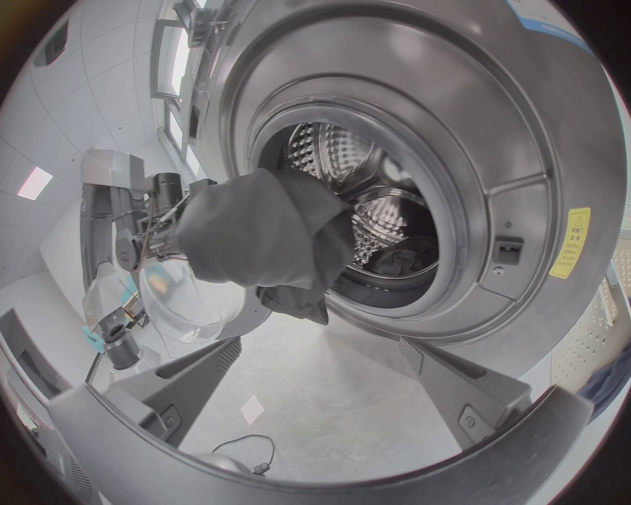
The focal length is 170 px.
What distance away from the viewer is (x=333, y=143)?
43.7 centimetres

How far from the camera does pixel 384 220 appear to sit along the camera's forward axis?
0.481 meters

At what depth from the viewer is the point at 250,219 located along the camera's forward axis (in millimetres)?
129

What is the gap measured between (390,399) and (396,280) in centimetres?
36.0

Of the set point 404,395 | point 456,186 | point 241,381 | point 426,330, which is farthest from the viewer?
point 241,381

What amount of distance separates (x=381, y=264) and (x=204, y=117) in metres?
0.431

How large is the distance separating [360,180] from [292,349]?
2.165 ft

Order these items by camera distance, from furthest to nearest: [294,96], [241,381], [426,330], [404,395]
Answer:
[241,381] → [404,395] → [426,330] → [294,96]

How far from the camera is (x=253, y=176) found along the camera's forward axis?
14.4 cm

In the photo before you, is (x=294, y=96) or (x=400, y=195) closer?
(x=294, y=96)

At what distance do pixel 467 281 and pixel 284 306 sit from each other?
20.7 cm

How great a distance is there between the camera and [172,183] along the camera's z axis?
184 millimetres

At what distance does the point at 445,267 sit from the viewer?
12.8 centimetres

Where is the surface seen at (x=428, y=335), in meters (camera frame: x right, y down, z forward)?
(0.165, 0.123, 0.207)

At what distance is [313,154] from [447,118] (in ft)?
1.569

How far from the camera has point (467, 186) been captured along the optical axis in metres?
0.083

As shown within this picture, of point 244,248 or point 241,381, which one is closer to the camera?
point 244,248

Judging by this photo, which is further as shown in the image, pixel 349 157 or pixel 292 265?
pixel 349 157

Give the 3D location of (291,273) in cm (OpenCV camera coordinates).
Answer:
(-2.1, 1.8, 14.4)

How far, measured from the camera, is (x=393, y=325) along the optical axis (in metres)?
0.258

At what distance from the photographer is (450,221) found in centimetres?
10.3

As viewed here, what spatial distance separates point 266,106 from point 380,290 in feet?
1.059

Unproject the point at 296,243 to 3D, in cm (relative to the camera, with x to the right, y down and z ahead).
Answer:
(-1.6, -0.7, 13.8)
